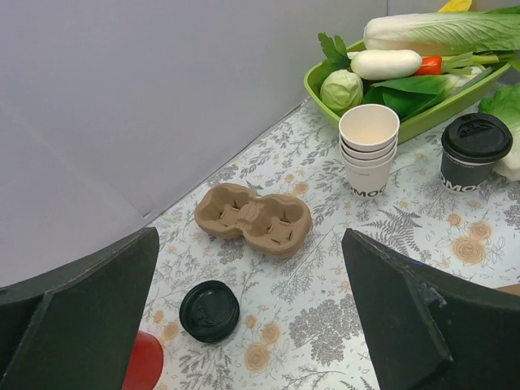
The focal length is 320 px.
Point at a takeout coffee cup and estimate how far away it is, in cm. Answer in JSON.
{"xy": [477, 140], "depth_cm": 46.0}
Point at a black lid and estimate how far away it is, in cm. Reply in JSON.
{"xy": [210, 309], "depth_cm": 51.2}
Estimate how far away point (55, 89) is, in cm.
48.2
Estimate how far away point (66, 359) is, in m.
0.08
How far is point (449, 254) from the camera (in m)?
0.49
